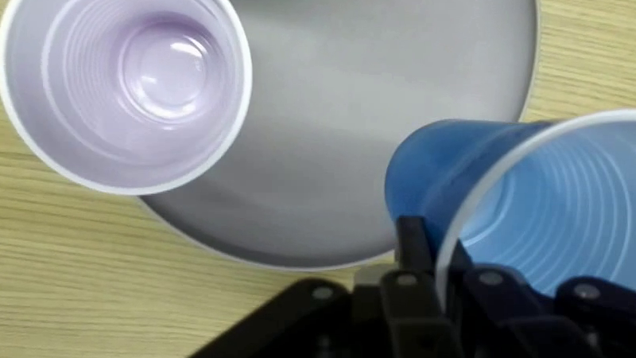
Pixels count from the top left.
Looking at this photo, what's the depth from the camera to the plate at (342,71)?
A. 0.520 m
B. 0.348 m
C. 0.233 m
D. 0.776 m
B. 0.348 m
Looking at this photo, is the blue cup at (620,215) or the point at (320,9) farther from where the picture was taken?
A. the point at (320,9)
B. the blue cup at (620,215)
A. the point at (320,9)
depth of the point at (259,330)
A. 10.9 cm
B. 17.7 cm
A. 10.9 cm
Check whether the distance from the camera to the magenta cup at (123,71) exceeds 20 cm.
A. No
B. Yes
B. Yes
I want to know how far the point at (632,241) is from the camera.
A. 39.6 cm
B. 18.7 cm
B. 18.7 cm
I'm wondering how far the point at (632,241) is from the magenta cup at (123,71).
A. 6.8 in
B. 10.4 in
B. 10.4 in
